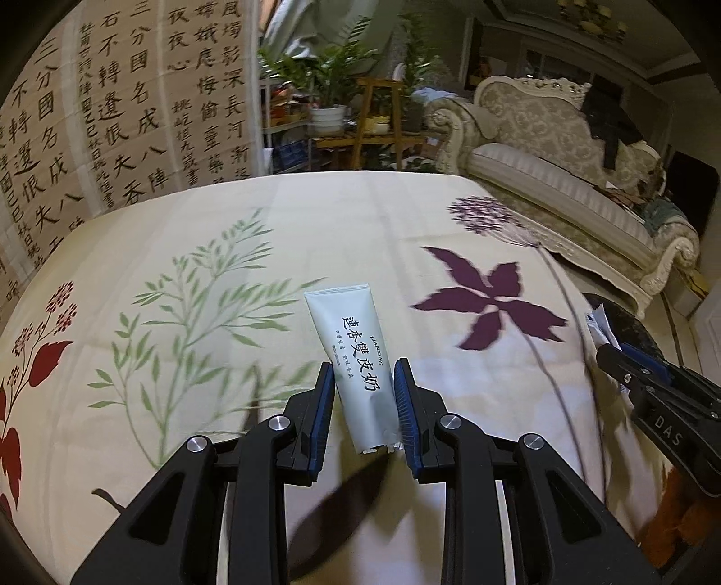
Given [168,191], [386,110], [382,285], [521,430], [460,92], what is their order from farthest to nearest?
[460,92] → [386,110] → [168,191] → [382,285] → [521,430]

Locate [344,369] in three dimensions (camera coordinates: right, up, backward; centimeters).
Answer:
(-0.9, -2.9, -11.7)

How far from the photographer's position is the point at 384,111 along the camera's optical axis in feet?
3.38

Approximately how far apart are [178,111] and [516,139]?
2.00 meters

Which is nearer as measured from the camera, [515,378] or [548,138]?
[515,378]

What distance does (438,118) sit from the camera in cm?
128.9

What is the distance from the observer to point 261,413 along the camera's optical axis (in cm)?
13.8

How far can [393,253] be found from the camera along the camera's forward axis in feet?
0.80

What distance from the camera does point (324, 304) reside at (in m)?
0.14

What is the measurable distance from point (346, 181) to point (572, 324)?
0.32 metres

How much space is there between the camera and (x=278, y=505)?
0.05m

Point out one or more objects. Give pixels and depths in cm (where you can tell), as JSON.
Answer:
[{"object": "flowered tablecloth", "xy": [225, 252], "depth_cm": 23.6}, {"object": "calligraphy screen", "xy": [90, 113]}, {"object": "pale green tube", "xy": [354, 360], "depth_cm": 11.8}]

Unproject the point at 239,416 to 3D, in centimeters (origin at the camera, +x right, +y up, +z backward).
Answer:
(-7.0, -6.4, -13.5)

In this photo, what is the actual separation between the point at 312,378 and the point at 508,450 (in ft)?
0.38

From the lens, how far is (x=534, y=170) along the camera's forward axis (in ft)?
3.79

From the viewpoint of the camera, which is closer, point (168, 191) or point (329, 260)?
point (329, 260)

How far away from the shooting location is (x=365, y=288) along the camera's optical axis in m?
0.15

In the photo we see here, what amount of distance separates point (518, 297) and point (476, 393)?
0.11 meters
